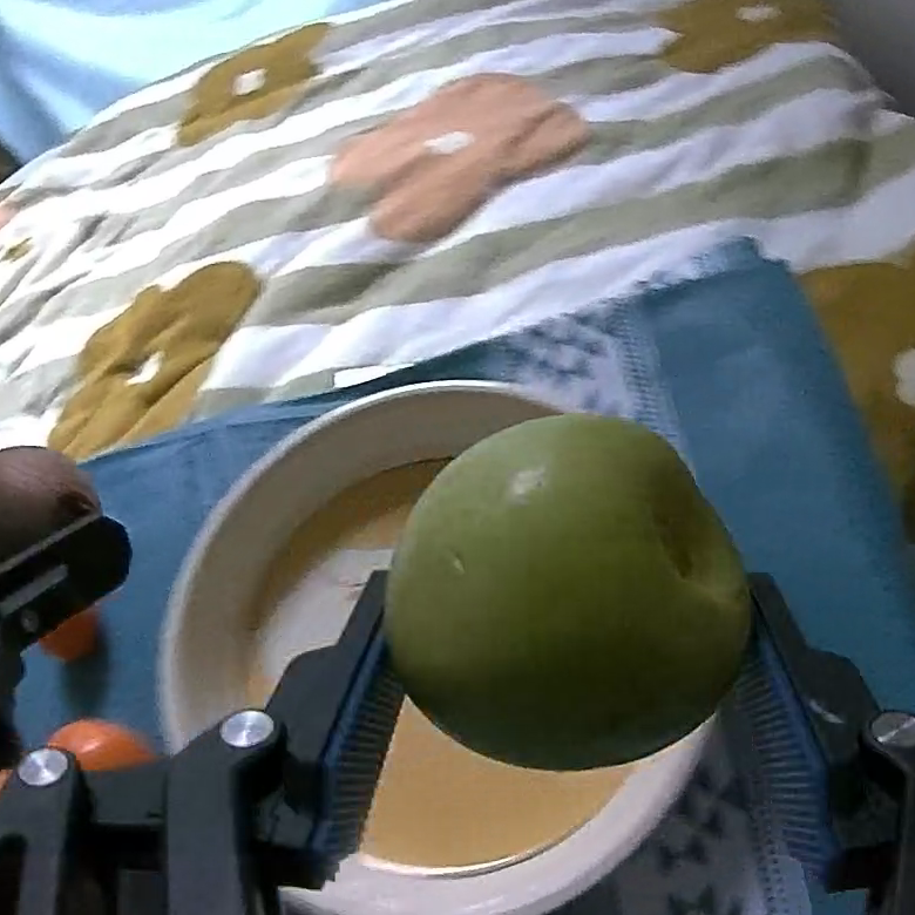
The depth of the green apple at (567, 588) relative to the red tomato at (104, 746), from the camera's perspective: closer.
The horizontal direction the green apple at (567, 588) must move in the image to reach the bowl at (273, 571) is left.
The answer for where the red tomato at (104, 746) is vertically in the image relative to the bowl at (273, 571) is down.
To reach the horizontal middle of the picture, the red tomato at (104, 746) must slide right.
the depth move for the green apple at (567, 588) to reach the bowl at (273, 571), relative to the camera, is farther
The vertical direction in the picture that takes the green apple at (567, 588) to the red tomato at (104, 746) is down.
